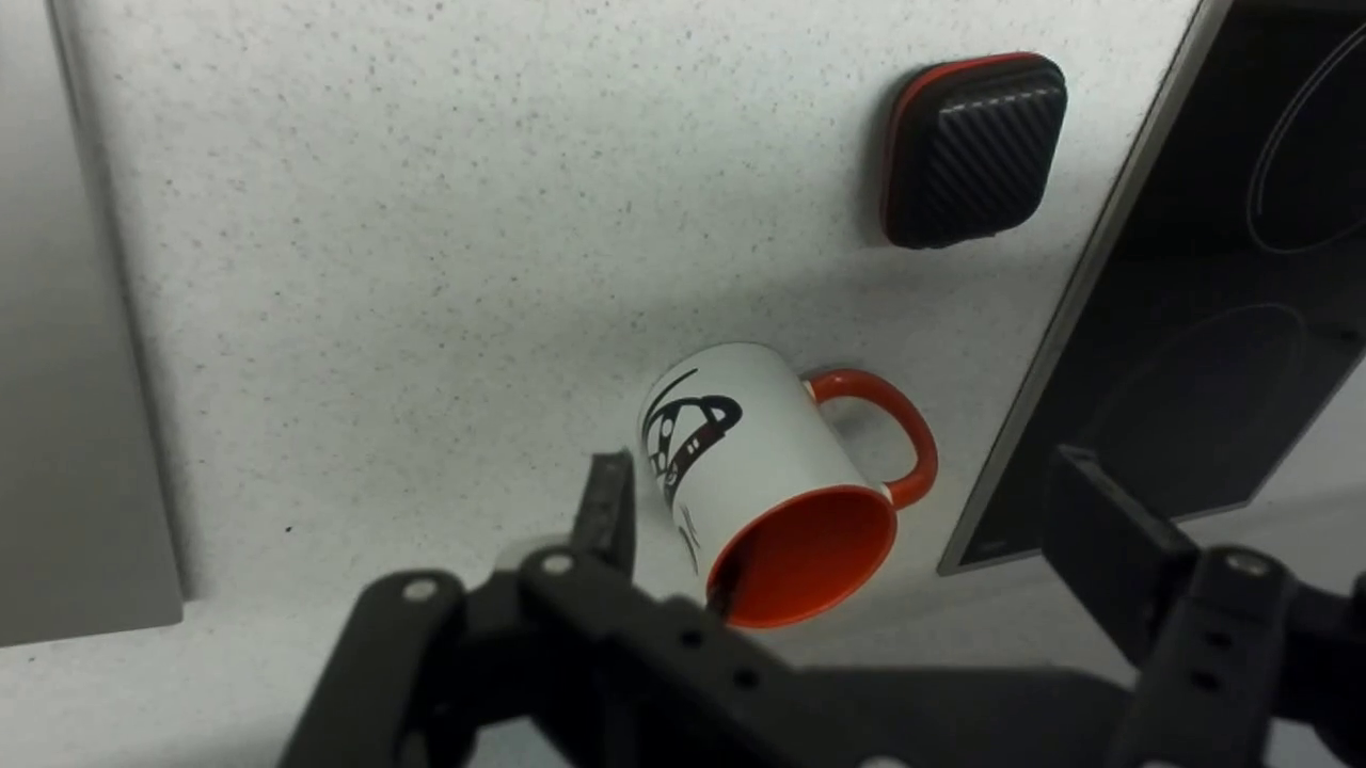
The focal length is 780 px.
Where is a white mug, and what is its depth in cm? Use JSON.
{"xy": [794, 540], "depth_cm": 35.9}
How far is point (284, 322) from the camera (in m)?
0.281
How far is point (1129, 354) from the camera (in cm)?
46.0
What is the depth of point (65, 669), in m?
0.346
